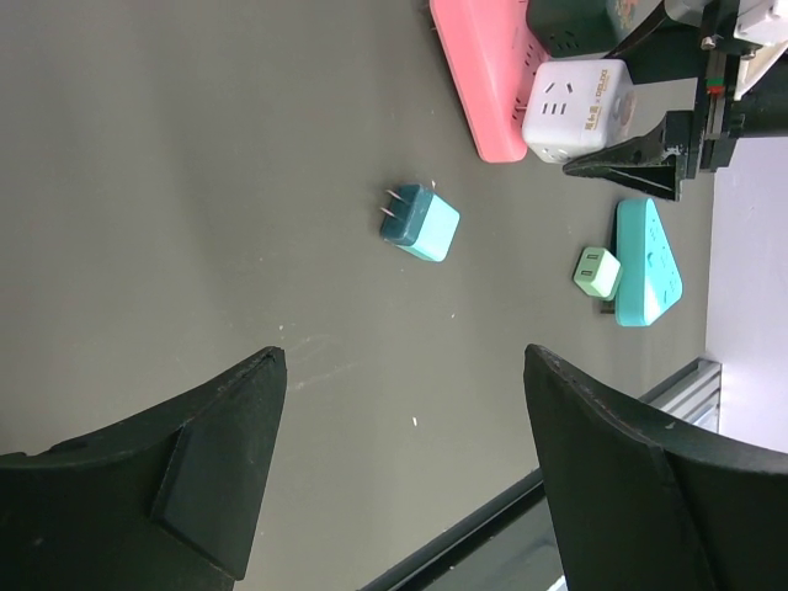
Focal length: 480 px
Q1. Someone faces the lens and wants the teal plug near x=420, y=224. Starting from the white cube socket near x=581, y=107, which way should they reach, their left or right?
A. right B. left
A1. A

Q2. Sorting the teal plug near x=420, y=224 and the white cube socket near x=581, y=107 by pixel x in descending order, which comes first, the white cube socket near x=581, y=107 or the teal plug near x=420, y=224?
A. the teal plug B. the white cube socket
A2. B

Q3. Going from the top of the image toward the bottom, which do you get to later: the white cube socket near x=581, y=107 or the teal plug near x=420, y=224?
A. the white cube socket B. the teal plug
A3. B

